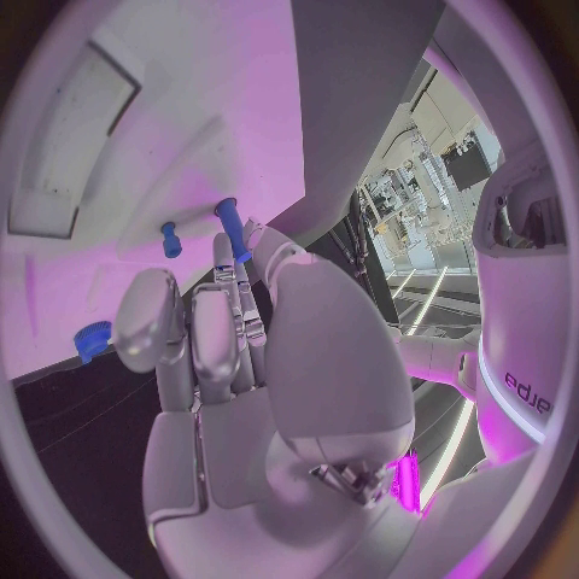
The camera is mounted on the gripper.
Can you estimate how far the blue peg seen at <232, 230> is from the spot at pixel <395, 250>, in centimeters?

396.7 cm

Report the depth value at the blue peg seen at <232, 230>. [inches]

4.8 in

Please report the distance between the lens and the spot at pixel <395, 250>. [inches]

122.4 in

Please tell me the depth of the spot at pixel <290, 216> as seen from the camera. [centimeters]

26.0 cm

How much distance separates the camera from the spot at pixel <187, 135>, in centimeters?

6.2 cm

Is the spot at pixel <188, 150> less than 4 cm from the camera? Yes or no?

No

